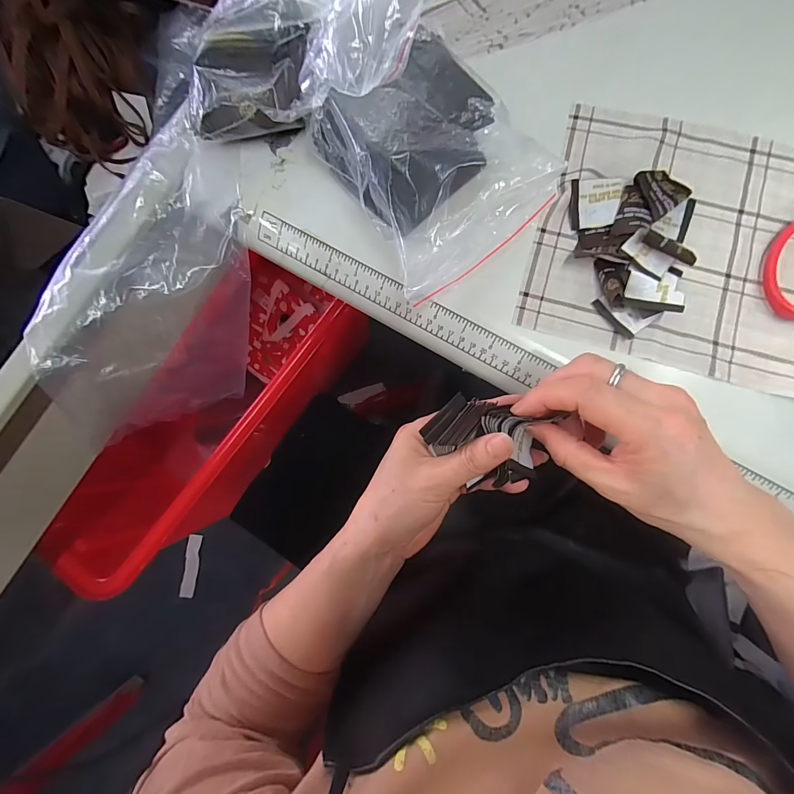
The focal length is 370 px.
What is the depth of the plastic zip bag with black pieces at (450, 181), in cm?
27.5
